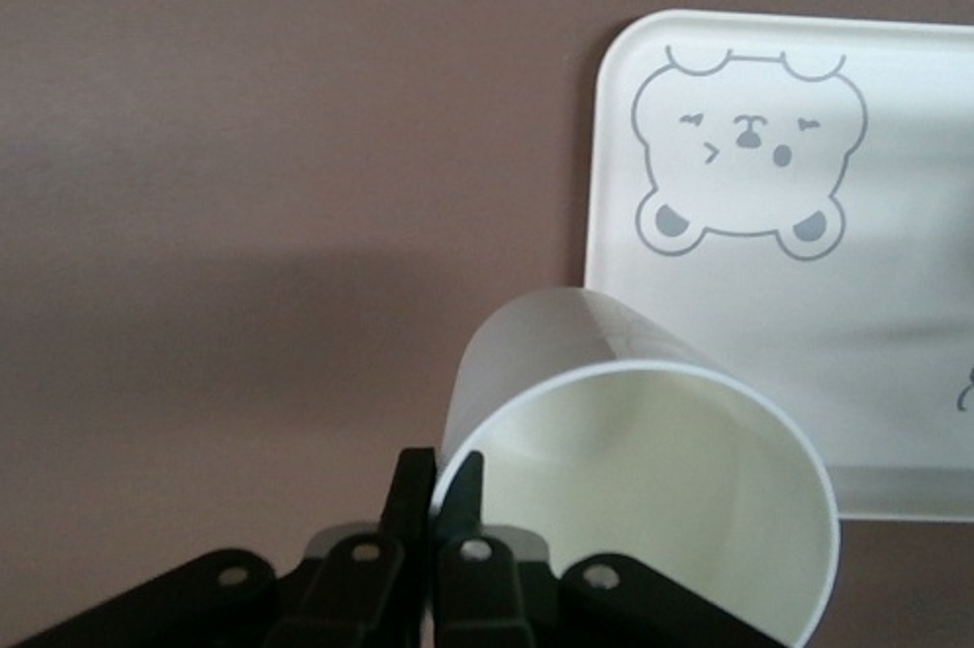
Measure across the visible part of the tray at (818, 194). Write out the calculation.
Physical size ≈ 22.0 cm
Edges: (843, 513), (854, 22)
Size in the image = √((854 − 843)² + (513 − 22)²) = 491 px
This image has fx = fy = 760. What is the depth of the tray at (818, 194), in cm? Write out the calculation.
Depth = focal length × physical size ÷ size in the image = 760 × 22.0 ÷ 491 = 34.1 cm
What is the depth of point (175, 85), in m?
0.320
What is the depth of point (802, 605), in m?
0.138
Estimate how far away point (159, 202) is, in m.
0.326
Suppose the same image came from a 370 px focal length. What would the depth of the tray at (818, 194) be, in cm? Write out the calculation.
Depth = focal length × physical size ÷ size in the image = 370 × 22.0 ÷ 491 = 16.6 cm
